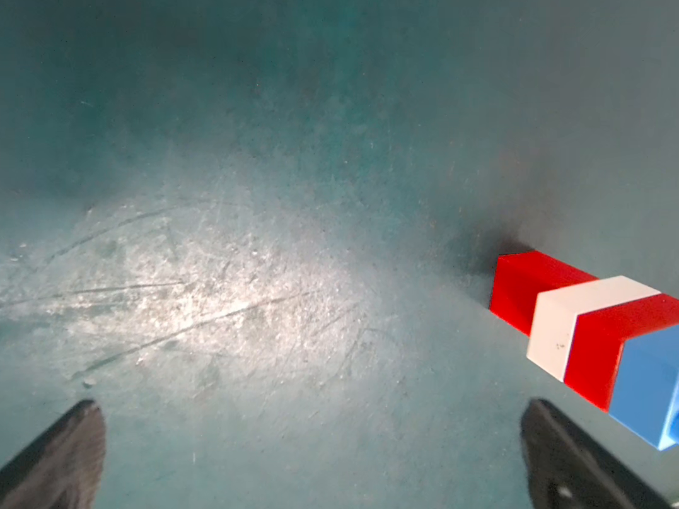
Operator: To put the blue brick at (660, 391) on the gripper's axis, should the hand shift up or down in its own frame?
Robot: down
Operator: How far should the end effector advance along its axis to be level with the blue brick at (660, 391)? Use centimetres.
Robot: 4.6
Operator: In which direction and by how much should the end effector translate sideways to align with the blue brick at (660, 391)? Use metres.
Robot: 0.128 right
